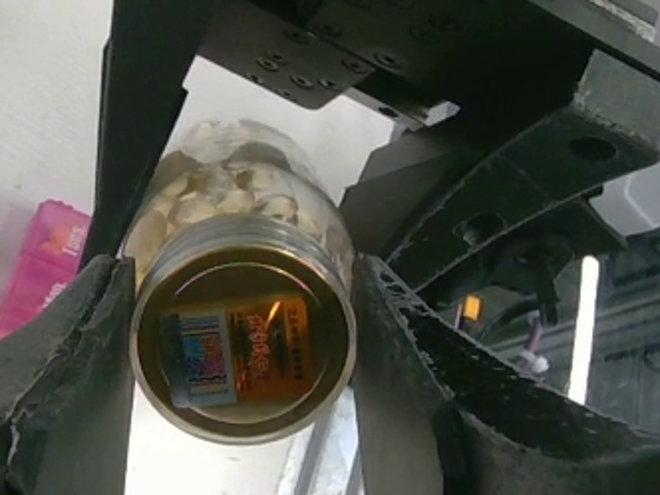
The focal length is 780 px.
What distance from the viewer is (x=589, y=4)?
137 millimetres

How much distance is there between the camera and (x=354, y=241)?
0.624 ft

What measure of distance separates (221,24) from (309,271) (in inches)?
3.13

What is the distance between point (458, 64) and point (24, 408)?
11.3cm

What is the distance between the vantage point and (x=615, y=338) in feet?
2.024

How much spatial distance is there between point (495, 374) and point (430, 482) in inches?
0.56

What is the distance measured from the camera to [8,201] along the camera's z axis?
1.178 ft

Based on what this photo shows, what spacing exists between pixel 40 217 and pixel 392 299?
10.48 inches

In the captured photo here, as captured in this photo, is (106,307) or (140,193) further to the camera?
(140,193)

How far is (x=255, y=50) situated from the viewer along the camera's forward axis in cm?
19.1

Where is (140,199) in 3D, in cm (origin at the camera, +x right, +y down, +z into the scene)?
(-4.2, -1.0, 16.8)

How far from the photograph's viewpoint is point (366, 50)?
0.546 ft

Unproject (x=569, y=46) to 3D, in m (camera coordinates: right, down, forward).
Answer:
(0.042, -0.035, 0.138)

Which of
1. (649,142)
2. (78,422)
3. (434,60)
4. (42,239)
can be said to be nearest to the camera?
(78,422)

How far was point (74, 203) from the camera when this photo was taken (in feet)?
1.244

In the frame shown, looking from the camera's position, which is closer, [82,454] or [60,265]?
[82,454]

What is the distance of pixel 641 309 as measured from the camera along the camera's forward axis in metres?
0.651
